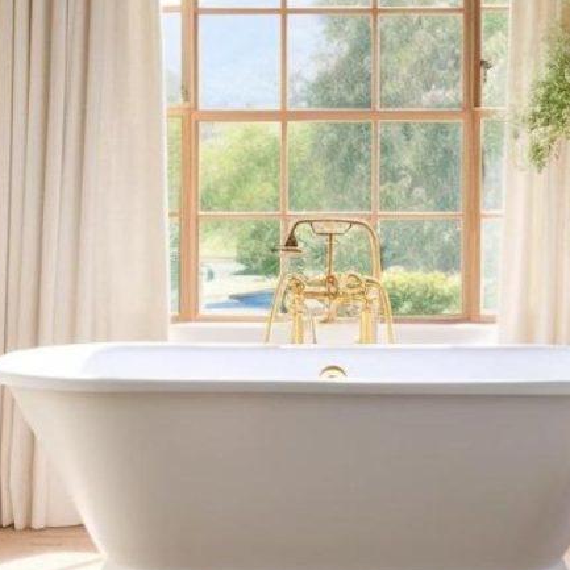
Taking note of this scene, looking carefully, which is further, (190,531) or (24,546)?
(24,546)

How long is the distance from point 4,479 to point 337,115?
1547 mm

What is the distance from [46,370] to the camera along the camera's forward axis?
4.15m

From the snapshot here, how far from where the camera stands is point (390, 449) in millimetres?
3759

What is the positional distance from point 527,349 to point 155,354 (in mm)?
1077

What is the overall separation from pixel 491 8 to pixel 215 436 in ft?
5.95

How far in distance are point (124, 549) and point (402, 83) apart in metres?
1.77

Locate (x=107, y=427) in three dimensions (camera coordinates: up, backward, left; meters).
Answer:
(-0.34, -3.79, 0.43)

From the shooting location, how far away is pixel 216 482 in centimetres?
383

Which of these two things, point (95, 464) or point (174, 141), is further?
point (174, 141)

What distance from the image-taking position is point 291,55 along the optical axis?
487cm

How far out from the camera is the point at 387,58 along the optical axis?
15.9 ft

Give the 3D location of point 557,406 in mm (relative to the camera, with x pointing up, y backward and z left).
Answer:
(-290, -3717, -657)

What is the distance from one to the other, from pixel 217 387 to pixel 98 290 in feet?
3.76

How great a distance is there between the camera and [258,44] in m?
4.88

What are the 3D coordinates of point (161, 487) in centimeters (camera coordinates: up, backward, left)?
(-50, -385, 31)

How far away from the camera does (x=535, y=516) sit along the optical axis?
12.6ft

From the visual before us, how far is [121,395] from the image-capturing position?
373cm

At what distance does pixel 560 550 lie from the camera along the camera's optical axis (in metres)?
3.99

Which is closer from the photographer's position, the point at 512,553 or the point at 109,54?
the point at 512,553

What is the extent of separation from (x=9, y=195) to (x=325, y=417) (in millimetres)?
1472
